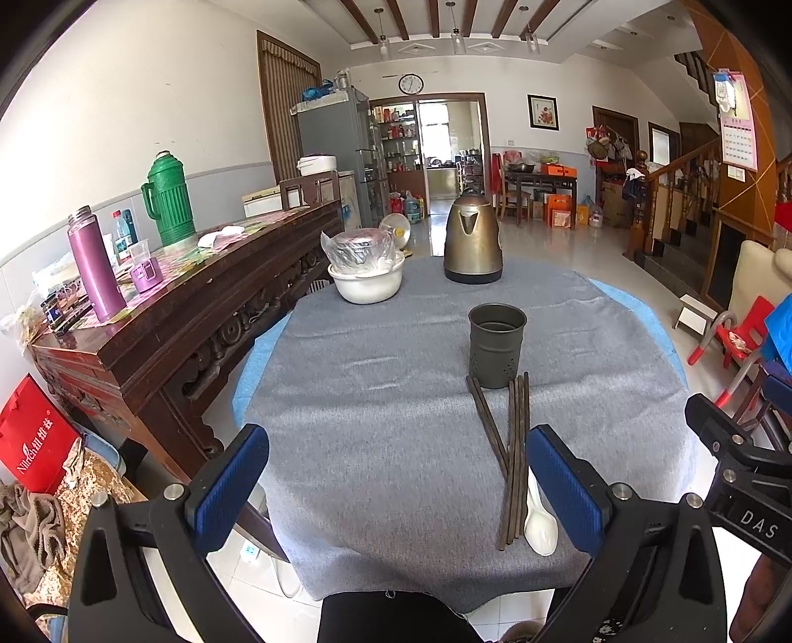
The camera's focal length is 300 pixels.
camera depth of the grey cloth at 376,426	37.2 centimeters
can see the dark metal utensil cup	yes
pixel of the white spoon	538,525
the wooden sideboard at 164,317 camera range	37.2 centimeters
